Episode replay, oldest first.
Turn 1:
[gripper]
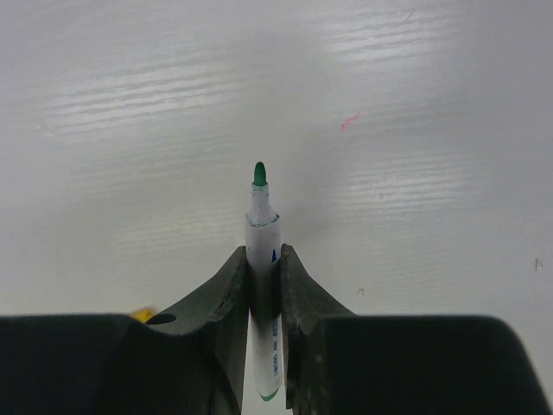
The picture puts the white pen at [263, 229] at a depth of 4.8 in.
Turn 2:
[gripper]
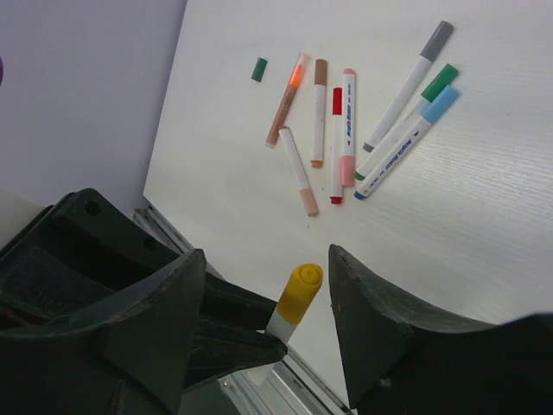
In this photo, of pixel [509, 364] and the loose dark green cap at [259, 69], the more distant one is the loose dark green cap at [259, 69].
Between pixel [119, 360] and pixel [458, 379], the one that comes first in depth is pixel [458, 379].
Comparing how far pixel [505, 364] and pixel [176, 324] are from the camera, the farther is pixel [176, 324].
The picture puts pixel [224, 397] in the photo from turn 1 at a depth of 2.8 in.
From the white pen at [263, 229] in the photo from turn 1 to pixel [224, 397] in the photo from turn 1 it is 2.3 in.
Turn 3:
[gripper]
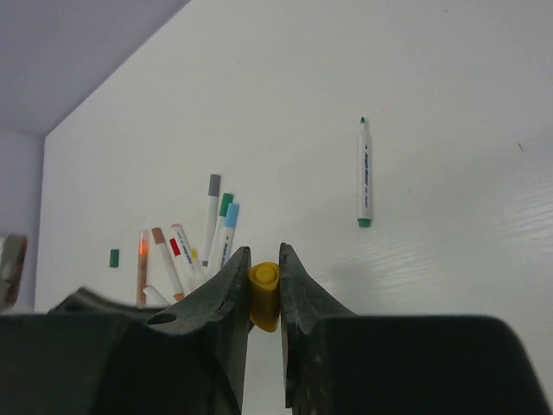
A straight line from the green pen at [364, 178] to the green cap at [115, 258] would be 17.5 in long.
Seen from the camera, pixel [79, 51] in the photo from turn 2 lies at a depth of 24.5 in.
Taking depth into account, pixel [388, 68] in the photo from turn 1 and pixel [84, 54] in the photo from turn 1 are 5.3 in apart.
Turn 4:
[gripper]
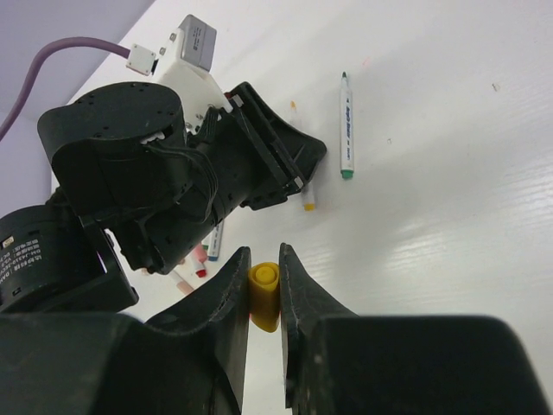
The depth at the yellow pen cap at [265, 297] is 4.8 in.
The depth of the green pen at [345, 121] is 13.5 in.
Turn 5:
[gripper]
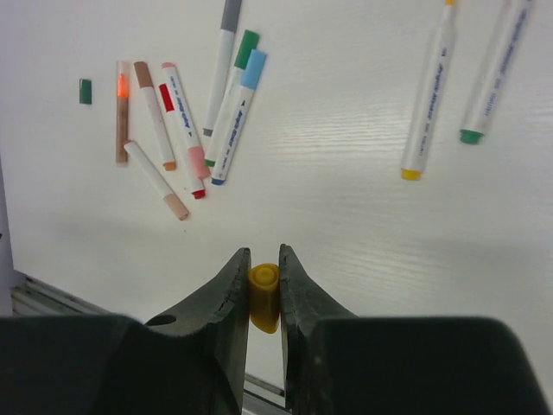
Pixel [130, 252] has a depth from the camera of 16.8 in.
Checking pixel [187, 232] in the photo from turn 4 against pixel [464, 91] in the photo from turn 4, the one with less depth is pixel [187, 232] in the photo from turn 4.
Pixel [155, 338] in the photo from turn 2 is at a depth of 3.4 in.
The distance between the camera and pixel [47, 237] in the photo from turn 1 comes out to 7.4 in.
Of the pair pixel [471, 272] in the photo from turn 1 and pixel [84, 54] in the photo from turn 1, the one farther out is pixel [471, 272] in the photo from turn 1.
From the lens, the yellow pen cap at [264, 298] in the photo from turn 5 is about 4.9 in away.
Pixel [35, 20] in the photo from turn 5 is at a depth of 19.5 in.
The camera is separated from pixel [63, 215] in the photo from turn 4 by 8.2 in.
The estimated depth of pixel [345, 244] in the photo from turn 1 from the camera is 7.2 in.
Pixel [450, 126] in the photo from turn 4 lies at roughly 11.3 in from the camera.
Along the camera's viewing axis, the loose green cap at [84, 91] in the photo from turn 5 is 16.8 in out.
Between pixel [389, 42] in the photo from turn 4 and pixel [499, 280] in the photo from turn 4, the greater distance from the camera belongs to pixel [389, 42] in the photo from turn 4.
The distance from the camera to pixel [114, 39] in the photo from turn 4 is 27.8 in.
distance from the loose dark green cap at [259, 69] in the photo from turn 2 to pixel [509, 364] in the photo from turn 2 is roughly 18.9 in
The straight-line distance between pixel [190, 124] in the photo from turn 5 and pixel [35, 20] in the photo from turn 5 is 14.5 in.
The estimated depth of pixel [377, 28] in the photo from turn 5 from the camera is 8.9 in.
